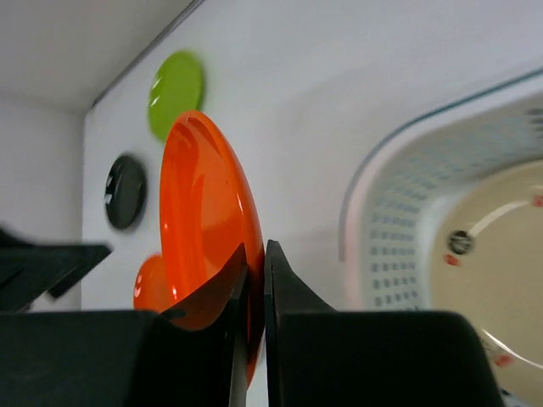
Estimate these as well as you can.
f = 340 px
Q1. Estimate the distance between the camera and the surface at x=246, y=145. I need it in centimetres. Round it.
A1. 43 cm

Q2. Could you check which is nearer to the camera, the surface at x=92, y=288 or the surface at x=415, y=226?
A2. The surface at x=415, y=226

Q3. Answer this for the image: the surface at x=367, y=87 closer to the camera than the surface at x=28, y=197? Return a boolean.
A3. True

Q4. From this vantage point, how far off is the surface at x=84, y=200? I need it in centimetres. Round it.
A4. 81 cm

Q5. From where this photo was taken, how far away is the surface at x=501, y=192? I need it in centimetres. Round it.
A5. 23 cm

